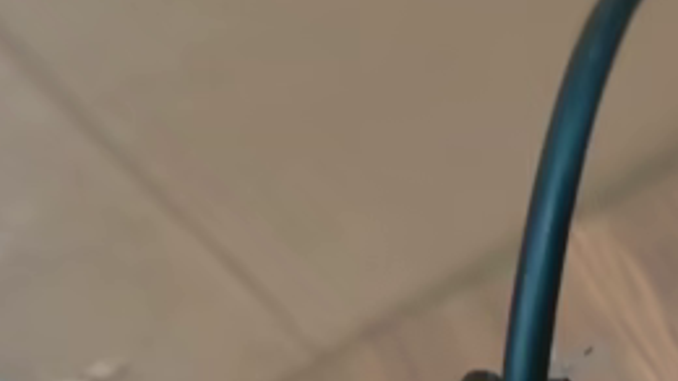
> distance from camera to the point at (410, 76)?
0.467 meters
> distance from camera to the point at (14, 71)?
0.404 meters
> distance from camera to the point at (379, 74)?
0.460 meters
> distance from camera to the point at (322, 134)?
0.479 meters
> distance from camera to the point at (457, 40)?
0.456 meters
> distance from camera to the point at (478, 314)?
0.604 meters
